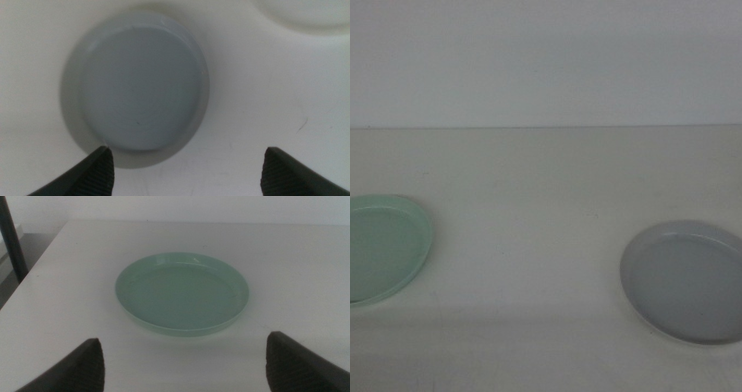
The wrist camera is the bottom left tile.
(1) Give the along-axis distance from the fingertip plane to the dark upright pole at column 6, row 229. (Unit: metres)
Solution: To be level with the dark upright pole at column 6, row 229, the gripper must still advance 0.27m.
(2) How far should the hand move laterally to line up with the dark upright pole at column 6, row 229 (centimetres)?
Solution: The arm's lateral step to align the jaws with the dark upright pole at column 6, row 229 is 24cm to the left.
